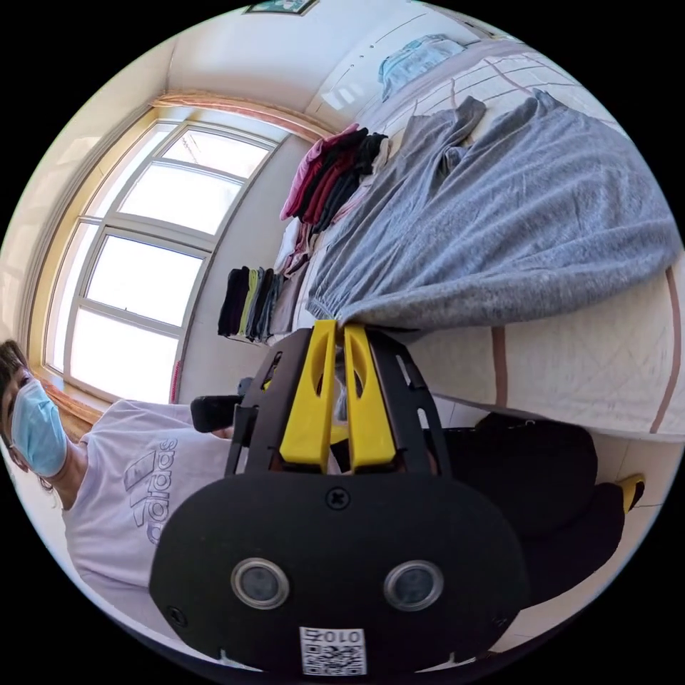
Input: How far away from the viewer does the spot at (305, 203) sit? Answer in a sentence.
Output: From the viewpoint of this photo, the spot at (305, 203) is 626 millimetres away.
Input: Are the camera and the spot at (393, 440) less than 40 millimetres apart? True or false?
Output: False
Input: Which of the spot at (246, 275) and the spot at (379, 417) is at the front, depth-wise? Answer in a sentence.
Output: Of the spot at (379, 417) and the spot at (246, 275), the one nearer the lens is the spot at (379, 417).
